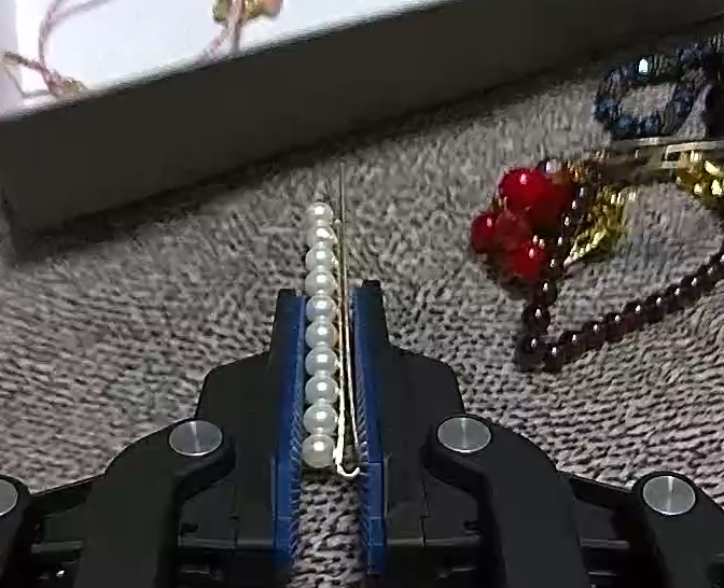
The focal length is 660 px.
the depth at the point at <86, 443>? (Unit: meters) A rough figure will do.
~0.11m
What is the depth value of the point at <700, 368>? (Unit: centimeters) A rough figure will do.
~13cm
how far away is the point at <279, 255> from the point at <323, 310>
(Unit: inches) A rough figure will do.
~1in
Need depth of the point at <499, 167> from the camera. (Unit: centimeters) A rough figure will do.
~16cm
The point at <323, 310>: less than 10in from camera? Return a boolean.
true
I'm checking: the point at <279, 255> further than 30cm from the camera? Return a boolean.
false
